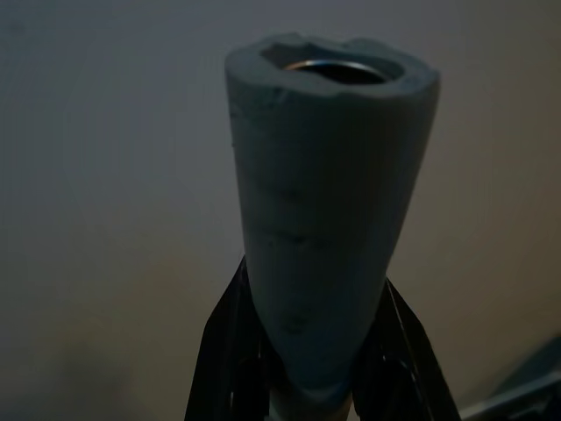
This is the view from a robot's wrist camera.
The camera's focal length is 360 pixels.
Tell me the distance between the camera and the surface at (360,155).
Answer:
The surface at (360,155) appears at a camera distance of 50 mm.
Measure how far the surface at (223,322) and the surface at (360,155) are from each other.
Answer:
distance from the surface at (223,322) to the surface at (360,155) is roughly 41 mm
Tell me if the surface at (275,339) is nearer to the camera than 30 mm.
Answer:
No.
Please report the distance between the lens and the surface at (297,385).
Answer:
The camera's distance to the surface at (297,385) comes out to 71 mm.
Depth reading at the surface at (247,218)?
Answer:
In camera coordinates, the surface at (247,218) has a depth of 59 mm.
How much distance separates the camera from the surface at (292,390)?
Answer:
From the lens, the surface at (292,390) is about 73 mm away.
